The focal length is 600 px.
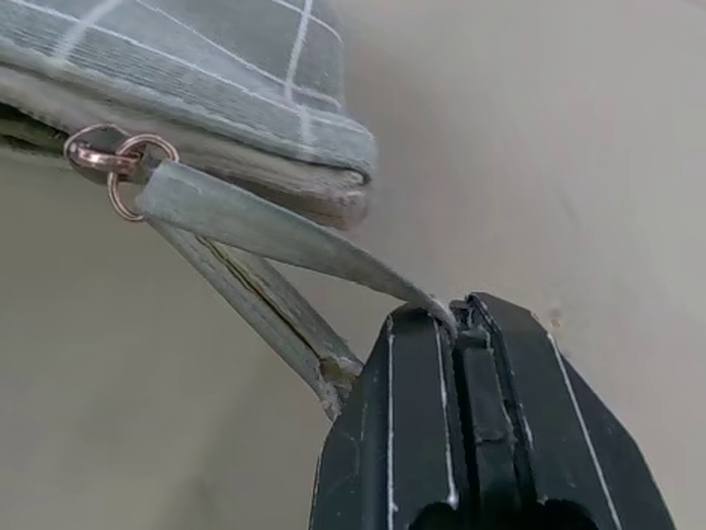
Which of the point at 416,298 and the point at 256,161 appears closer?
the point at 416,298

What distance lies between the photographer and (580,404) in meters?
0.07

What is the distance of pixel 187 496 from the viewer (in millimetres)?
126

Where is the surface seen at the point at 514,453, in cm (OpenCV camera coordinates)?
(1.7, 2.0, 6.0)

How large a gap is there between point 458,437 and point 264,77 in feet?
0.34

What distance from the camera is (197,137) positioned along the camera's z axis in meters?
0.12

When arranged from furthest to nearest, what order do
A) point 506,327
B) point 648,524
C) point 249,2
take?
1. point 249,2
2. point 506,327
3. point 648,524

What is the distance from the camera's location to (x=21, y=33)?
0.11 metres

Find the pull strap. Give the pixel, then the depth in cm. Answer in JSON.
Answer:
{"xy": [270, 238], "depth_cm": 8.7}

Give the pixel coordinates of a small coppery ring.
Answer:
(110, 157)

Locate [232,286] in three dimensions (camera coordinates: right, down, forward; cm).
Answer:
(-2.1, 0.4, 10.5)

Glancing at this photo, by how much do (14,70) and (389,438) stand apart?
9.8cm

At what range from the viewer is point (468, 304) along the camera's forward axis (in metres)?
0.09

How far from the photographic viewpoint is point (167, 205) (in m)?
0.09

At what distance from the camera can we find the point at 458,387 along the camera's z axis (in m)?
0.07

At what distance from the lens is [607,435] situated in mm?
62

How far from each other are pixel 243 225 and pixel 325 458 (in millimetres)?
38

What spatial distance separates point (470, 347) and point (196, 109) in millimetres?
71

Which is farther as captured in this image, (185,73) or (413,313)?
(185,73)
